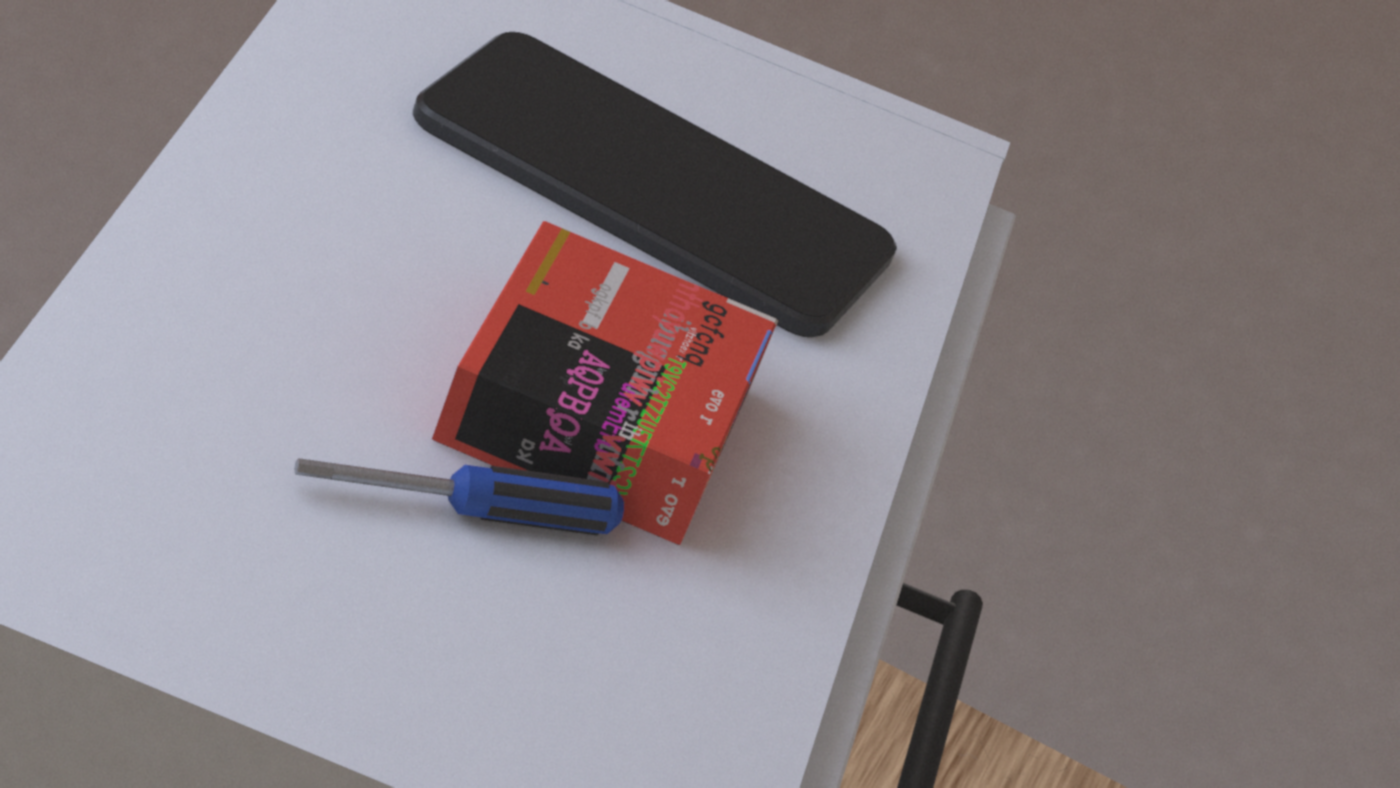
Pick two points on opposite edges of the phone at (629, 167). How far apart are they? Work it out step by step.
Real span ≈ 15.4 cm
Endpoints: (450, 70), (862, 293)
Span in the image = √((862 − 450)² + (293 − 70)²) = 468 px
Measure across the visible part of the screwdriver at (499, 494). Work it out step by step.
Real span ≈ 9.3 cm
Endpoints: (295, 466), (623, 511)
Span in the image = √((623 − 295)² + (511 − 466)²) = 331 px
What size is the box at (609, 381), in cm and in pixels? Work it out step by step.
Real span ≈ 7.7 cm
Endpoints: (481, 327), (729, 432)
Span in the image = √((729 − 481)² + (432 − 327)²) = 269 px
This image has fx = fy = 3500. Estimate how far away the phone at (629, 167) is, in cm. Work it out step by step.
Depth = focal length × real span ÷ span in the image = 3500 × 15.4 ÷ 468 = 115.2 cm
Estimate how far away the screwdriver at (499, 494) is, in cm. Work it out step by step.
Depth = focal length × real span ÷ span in the image = 3500 × 9.3 ÷ 331 = 98.3 cm
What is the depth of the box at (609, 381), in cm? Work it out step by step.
Depth = focal length × real span ÷ span in the image = 3500 × 7.7 ÷ 269 = 100.2 cm
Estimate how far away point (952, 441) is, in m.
3.425
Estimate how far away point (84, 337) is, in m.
0.980
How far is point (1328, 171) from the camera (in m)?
4.131
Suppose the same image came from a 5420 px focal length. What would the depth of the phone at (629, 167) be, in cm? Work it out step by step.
Depth = focal length × real span ÷ span in the image = 5420 × 15.4 ÷ 468 = 178.4 cm
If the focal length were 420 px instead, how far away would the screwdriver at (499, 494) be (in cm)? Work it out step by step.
Depth = focal length × real span ÷ span in the image = 420 × 9.3 ÷ 331 = 11.8 cm
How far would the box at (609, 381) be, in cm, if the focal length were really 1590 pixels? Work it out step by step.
Depth = focal length × real span ÷ span in the image = 1590 × 7.7 ÷ 269 = 45.5 cm
